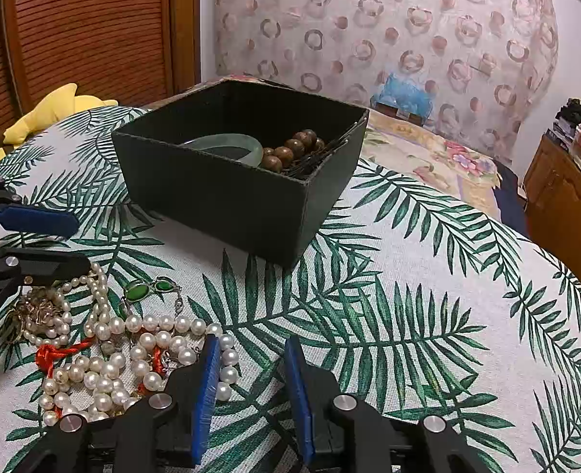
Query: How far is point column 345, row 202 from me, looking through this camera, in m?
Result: approximately 0.212m
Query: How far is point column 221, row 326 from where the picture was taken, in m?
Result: approximately 0.131m
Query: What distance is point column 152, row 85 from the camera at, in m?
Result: approximately 1.084m
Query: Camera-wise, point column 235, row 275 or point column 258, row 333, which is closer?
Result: point column 258, row 333
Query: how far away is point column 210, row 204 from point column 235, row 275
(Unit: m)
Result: approximately 0.040m
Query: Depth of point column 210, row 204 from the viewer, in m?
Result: approximately 0.153m
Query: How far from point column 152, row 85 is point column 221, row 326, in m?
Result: approximately 1.312m
